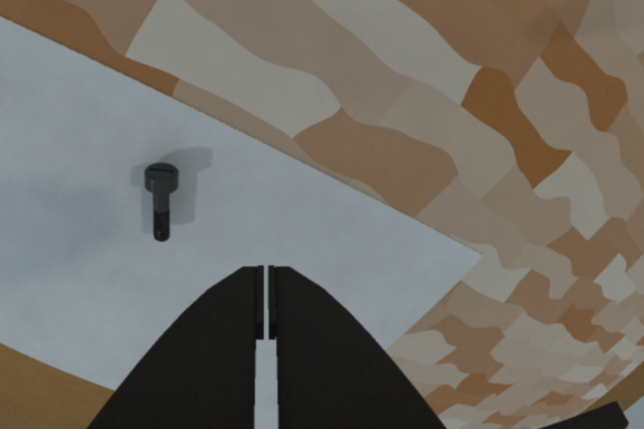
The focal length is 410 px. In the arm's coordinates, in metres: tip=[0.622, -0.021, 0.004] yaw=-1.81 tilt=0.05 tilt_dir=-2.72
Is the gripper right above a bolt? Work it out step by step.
Bolt: pixel (161, 186)
Going straight down, the gripper lands at: (259, 127)
Error right in the image ≈ -0.042 m
Error up in the image ≈ -0.018 m
Image right, in the arm's axes = (cos(yaw), sin(yaw)) = (cos(-1.81), sin(-1.81)) = (-0.237, -0.972)
Image up, in the arm's axes = (-sin(yaw), cos(yaw)) = (0.972, -0.237)
Move = error right × image right + error up × image up = -0.042 × (-0.237, -0.972) + (-0.018) × (0.972, -0.237) = (-0.008, 0.045) m
Target = tip + move = (0.622, -0.021) + (-0.008, 0.045) = (0.614, 0.024) m
Length of the move = √((-0.008)² + 0.045²) = 0.046 m
Lined up (within 0.02 m)? 0.046 ≥ 0.02, so no
